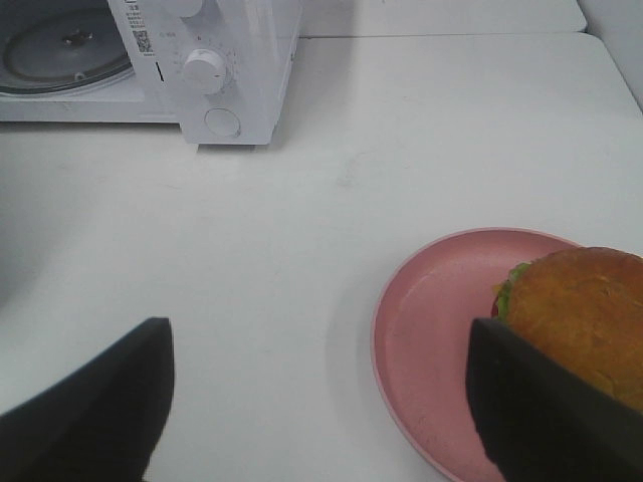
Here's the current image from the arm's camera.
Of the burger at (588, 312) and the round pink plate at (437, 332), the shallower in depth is the burger.
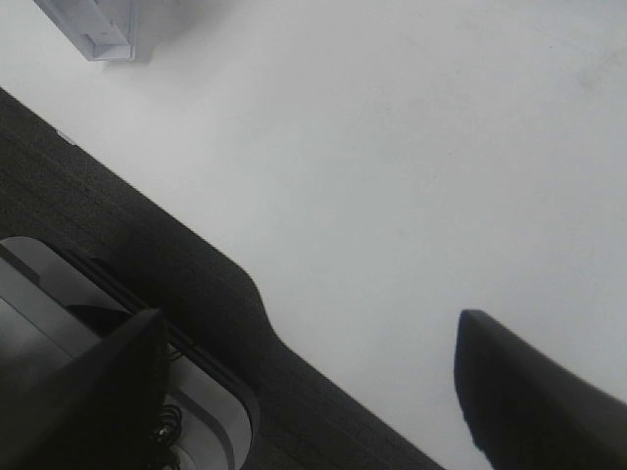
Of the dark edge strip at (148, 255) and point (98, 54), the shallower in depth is point (98, 54).
